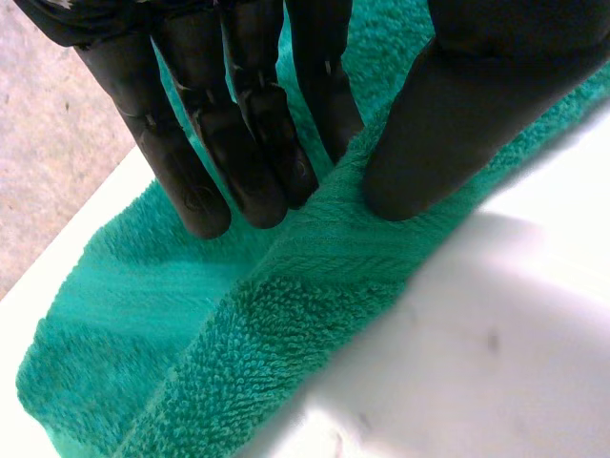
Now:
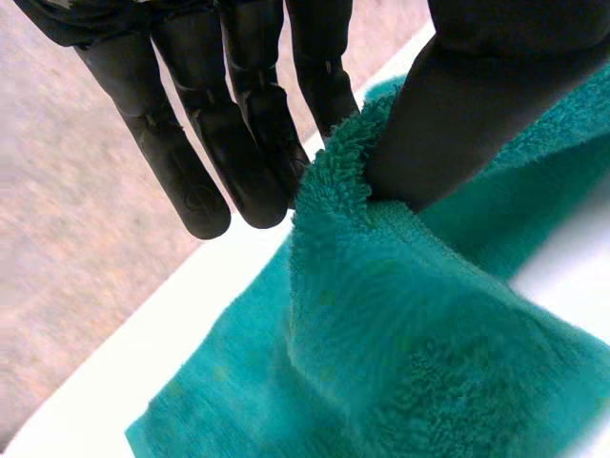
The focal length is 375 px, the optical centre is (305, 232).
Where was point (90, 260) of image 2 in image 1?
[18, 149]
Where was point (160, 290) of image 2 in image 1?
[106, 181]
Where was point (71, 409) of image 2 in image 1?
[25, 298]
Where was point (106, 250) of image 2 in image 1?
[35, 138]
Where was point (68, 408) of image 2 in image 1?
[21, 299]
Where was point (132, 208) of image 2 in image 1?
[59, 89]
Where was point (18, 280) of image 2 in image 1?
out of view
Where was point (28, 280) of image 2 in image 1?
out of view
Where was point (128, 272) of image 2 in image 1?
[66, 163]
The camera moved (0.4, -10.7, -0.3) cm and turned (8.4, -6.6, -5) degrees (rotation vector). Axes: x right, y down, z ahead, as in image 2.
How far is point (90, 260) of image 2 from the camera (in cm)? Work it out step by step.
Match in image 1: (18, 149)
Lens distortion: small
Without the rotation = (18, 149) rotated by (-8.4, 6.6, 5) degrees = (92, 189)
Shift in y = 189 - 260 = -71 px
Pixels from centre = 189 - 232 = -43 px
Depth = (focal length * move down - pixels from centre * move ahead) / shift = (375 * (-10.7) - (-43) * (-0.3)) / (-71) = (-4012.5 - 12.9) / (-71) = -4025.4 / (-71) = 56.7 cm
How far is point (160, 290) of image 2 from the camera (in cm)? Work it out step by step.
Match in image 1: (106, 181)
Lens distortion: small
Without the rotation = (106, 181) rotated by (-8.4, 6.6, 5) degrees = (163, 223)
Shift in y = 223 - 290 = -67 px
Pixels from centre = 223 - 232 = -9 px
Depth = (focal length * move down - pixels from centre * move ahead) / shift = (375 * (-10.7) - (-9) * (-0.3)) / (-67) = (-4012.5 - 2.7) / (-67) = -4015.2 / (-67) = 59.9 cm
